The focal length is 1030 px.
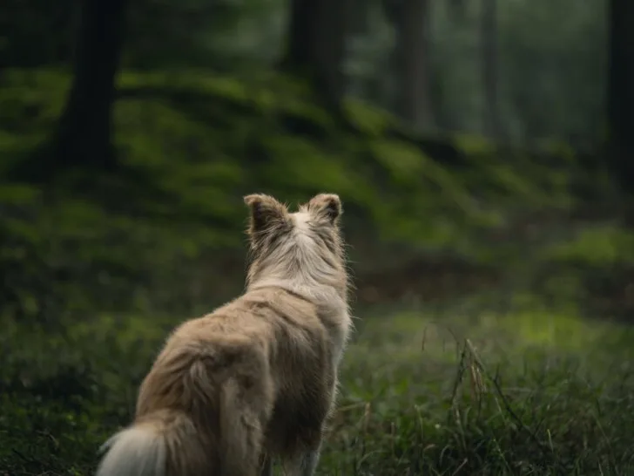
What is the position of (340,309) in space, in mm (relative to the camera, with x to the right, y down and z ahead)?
(131, 402, 5863)

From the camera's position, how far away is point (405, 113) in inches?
1417

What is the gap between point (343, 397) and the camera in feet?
25.5

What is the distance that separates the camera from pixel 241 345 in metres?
4.62

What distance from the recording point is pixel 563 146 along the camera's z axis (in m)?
35.7

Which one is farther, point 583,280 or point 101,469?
point 583,280

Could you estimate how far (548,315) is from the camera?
14000 millimetres

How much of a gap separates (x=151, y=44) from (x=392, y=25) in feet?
55.8

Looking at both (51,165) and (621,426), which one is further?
(51,165)

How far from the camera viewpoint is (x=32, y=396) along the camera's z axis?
24.9ft

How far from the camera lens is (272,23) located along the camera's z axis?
44.0 m

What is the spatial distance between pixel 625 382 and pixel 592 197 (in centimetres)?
2181

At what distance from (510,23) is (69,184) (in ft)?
140

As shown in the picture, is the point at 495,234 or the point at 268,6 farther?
the point at 268,6

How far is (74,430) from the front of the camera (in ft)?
22.3

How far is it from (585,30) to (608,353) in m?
39.9

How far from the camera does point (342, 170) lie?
20.3 meters

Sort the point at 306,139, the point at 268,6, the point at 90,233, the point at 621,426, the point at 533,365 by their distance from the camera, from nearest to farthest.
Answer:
the point at 621,426, the point at 533,365, the point at 90,233, the point at 306,139, the point at 268,6

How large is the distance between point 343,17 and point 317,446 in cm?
1967

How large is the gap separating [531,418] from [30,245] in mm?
8498

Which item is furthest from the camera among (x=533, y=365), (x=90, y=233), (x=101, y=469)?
(x=90, y=233)

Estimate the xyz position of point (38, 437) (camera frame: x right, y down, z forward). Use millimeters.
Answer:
(-1744, 1247, 6480)

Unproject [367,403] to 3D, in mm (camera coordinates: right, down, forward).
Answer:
(346, 1120, 7020)
